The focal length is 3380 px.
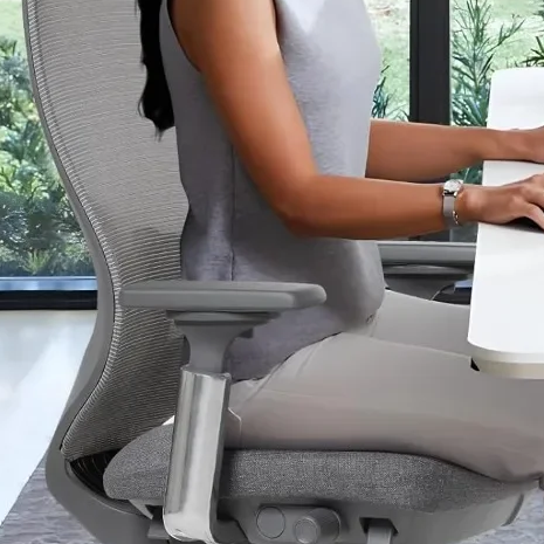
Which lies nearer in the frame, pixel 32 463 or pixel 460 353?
pixel 460 353

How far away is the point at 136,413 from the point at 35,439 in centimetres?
278

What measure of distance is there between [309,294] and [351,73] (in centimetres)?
63

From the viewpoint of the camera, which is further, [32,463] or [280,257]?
[32,463]

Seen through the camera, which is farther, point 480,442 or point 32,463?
point 32,463

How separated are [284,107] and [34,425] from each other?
3.36 m

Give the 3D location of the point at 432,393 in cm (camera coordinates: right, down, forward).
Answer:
(17, 13, 358)

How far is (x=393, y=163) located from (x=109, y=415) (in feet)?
2.36

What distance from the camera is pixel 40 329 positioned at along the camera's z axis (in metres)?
8.28

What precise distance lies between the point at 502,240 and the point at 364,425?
0.27m

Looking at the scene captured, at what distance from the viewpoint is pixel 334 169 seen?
3899 millimetres

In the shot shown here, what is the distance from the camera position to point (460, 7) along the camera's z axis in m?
8.64

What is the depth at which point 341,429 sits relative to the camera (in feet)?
11.9

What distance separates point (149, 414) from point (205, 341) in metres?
0.64

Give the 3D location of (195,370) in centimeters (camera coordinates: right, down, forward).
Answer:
(-8, 10, 346)

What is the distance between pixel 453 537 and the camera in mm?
3655

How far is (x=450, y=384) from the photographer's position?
3.60 meters

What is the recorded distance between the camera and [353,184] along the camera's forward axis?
11.8 ft

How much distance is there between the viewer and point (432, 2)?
8520 mm

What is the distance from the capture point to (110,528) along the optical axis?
12.4ft

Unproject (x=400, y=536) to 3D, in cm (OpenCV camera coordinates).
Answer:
(14, 28, 357)
